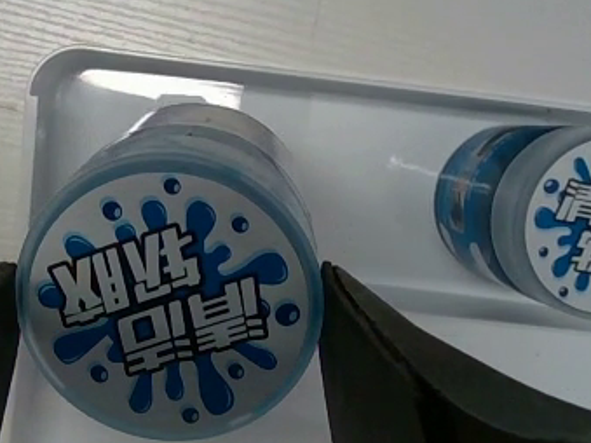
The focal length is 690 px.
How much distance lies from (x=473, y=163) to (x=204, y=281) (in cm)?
16.6

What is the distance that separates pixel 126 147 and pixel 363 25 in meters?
0.173

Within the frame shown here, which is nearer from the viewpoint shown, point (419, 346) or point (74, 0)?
point (419, 346)

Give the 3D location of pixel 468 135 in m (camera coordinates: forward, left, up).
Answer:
(0.298, -0.071, 0.036)

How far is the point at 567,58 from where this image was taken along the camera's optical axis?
0.302 m

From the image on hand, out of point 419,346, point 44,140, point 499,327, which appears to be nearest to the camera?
point 419,346

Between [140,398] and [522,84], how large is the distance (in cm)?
22.3

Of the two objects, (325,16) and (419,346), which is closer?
(419,346)

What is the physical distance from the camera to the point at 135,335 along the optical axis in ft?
0.455

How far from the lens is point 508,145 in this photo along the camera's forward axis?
0.852ft

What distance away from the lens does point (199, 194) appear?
0.130 m

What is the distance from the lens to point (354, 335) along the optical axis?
115mm

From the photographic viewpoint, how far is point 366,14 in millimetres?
285

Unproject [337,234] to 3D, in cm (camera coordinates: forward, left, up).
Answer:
(29.4, -1.7, -0.5)

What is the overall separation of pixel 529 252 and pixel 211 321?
0.132 m

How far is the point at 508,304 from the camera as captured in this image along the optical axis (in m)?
0.310

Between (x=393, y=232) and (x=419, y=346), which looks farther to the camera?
(x=393, y=232)

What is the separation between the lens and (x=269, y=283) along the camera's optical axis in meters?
0.137

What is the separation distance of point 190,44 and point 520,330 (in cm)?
18.7

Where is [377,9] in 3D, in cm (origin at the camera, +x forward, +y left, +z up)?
(28.5, -3.3, 8.7)

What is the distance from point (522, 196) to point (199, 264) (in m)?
0.136

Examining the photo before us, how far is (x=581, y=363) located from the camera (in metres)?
0.319

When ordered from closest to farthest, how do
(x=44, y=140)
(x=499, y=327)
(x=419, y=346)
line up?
(x=419, y=346) → (x=44, y=140) → (x=499, y=327)
